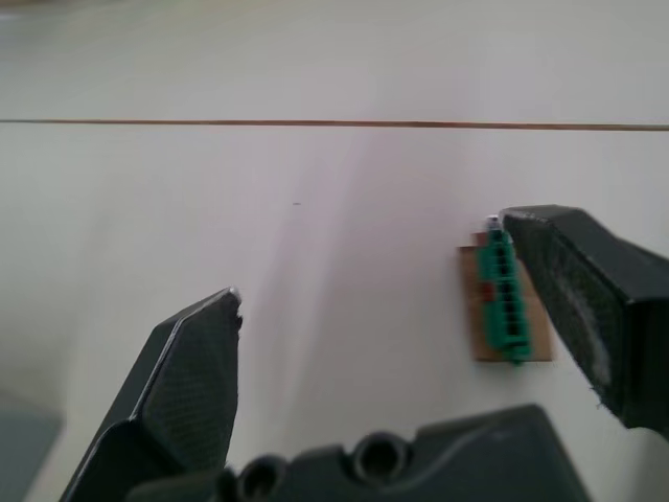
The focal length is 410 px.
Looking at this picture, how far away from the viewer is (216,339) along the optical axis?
3.60 inches

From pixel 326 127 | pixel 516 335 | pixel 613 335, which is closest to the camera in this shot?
pixel 613 335

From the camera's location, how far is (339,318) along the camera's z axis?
0.449 feet

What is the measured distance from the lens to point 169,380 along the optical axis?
71 millimetres

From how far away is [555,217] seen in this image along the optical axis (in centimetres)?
8.0

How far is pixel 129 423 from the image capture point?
0.203 ft

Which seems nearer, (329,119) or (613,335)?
(613,335)

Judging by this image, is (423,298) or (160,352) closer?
(160,352)

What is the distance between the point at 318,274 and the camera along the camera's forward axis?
146 mm

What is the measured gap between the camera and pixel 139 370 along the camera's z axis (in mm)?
71

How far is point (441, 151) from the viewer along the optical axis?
164 millimetres

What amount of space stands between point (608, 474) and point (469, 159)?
110 millimetres

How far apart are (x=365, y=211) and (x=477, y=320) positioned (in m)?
0.057

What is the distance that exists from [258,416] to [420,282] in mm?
67

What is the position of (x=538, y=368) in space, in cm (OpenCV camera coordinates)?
(5.8, 3.5, 11.6)

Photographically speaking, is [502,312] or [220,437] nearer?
[220,437]

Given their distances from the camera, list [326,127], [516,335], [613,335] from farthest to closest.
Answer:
1. [326,127]
2. [516,335]
3. [613,335]

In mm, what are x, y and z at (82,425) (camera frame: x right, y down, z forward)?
(-82, 58, 130)

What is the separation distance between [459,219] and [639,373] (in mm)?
92

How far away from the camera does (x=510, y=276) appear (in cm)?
11.9

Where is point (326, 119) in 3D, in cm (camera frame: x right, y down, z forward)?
(-0.4, -5.6, 18.1)

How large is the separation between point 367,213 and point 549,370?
0.260ft
